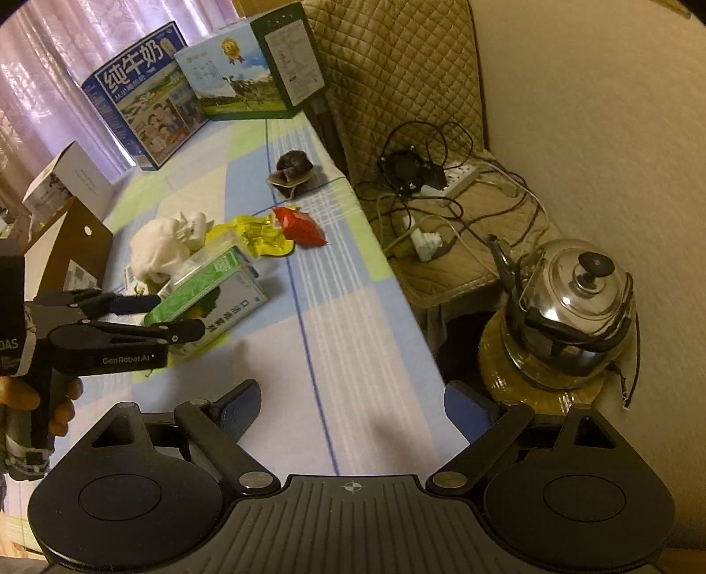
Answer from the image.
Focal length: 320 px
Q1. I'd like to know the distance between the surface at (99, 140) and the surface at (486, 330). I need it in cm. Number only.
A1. 186.8

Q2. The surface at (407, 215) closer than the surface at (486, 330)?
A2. No.

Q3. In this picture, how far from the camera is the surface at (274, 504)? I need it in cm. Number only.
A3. 5.0

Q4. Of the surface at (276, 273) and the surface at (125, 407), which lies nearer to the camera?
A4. surface at (125, 407)

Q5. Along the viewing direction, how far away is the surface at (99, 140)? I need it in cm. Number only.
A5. 115.4

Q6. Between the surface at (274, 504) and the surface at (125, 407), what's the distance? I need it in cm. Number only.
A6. 5.7

